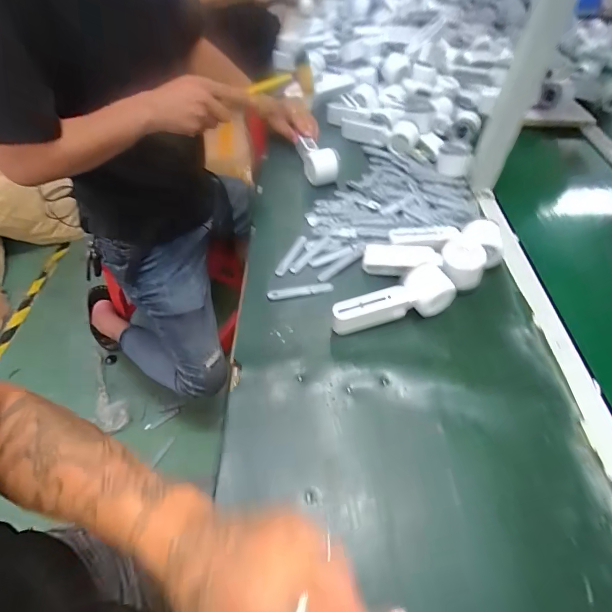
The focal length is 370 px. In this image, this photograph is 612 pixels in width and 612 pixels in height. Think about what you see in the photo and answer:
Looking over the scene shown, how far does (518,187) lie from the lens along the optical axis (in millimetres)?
1567

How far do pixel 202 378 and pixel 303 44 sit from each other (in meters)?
1.174

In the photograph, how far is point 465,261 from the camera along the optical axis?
532mm

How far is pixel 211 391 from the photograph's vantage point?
0.988 metres

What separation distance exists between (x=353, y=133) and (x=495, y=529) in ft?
2.631

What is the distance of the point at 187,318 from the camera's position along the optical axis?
886 mm

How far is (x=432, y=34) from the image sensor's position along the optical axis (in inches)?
37.66

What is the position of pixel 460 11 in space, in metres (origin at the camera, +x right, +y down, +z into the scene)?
(0.515, -0.984, 1.251)

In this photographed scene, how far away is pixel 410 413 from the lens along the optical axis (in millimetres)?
432

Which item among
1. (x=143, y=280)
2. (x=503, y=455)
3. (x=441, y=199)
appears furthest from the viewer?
(x=143, y=280)

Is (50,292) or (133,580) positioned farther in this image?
(50,292)

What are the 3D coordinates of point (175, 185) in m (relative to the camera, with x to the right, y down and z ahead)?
(-0.300, -0.277, 0.861)

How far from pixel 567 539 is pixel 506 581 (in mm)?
72

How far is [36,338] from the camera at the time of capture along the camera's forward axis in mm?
1483

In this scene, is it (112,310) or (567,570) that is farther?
(112,310)

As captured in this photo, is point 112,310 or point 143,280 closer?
point 143,280

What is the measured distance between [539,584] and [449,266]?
1.187 ft

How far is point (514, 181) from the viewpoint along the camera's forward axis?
1.519 metres

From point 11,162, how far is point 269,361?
1.795 feet

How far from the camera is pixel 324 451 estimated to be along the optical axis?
0.419 m

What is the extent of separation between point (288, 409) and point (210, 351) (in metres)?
0.552

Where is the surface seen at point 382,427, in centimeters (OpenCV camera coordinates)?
(8.8, 13.8, 42.7)

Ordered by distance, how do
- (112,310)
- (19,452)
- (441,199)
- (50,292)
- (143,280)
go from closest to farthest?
1. (19,452)
2. (441,199)
3. (143,280)
4. (112,310)
5. (50,292)
